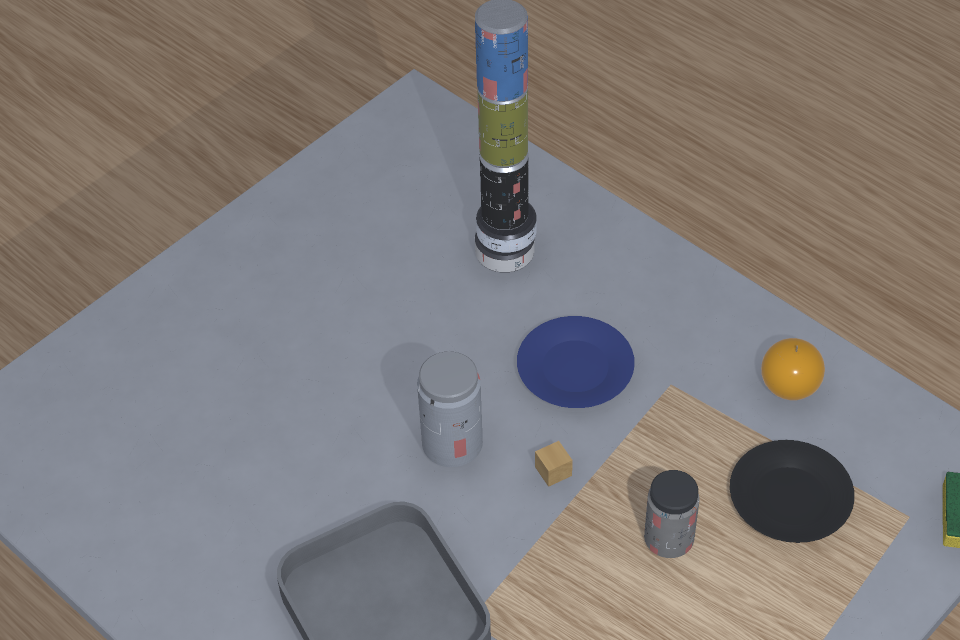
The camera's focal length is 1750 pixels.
What depth would a depth sensor at the camera report for the can at column 503, row 130, in m? Leave out the unit.
Answer: 2.29
How far is the block at column 553, row 463 from where the picture was taken, in m? Leave out the unit.
Answer: 2.23
depth of the plate at column 792, row 491
I need it in m. Leave out the unit.
Answer: 2.23
